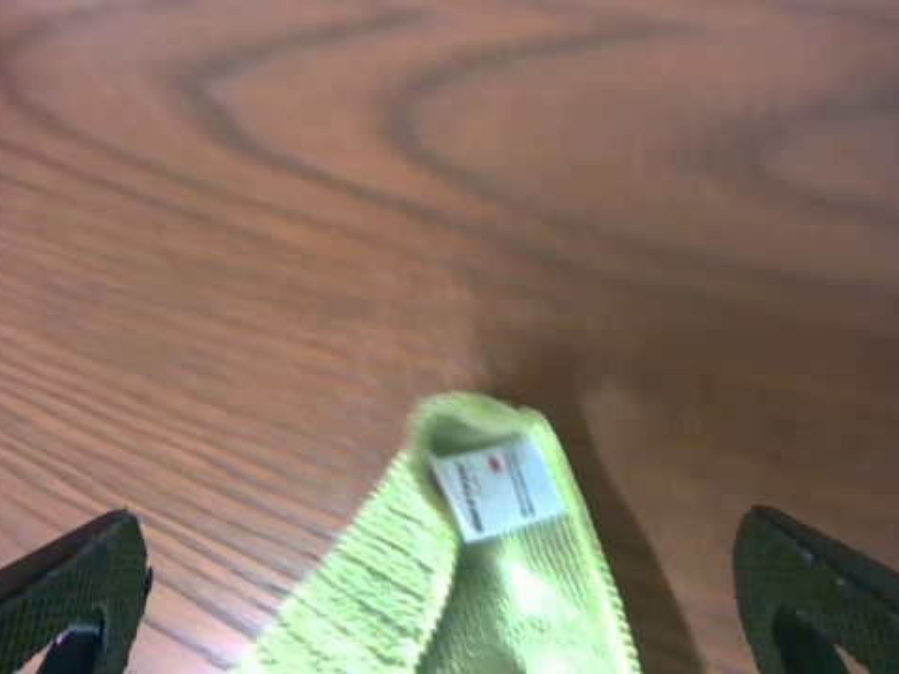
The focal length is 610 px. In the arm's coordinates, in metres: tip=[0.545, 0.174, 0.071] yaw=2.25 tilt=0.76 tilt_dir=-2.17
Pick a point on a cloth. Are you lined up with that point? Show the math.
Cloth: at (418, 601)
Spot straight below the gripper: (494, 543)
Gap right in the image ≈ -0.016 m
Gap up in the image ≈ -0.012 m
Image right, in the arm's axes = (cos(yaw), sin(yaw)) = (cos(2.25), sin(2.25)) = (-0.628, 0.778)
Image up, in the arm's axes = (-sin(yaw), cos(yaw)) = (-0.778, -0.628)
Move = gap right · image right + gap up · image up = -0.016 · (-0.628, 0.778) + (-0.012) · (-0.778, -0.628) = (0.019, -0.005) m
New position = tip + move = (0.545, 0.174) + (0.019, -0.005) = (0.564, 0.169) m
Distance to move = √(0.019² + (-0.005)²) = 0.01965 m
Lined up (within 0.02 m)? 0.01965 < 0.02, so yes
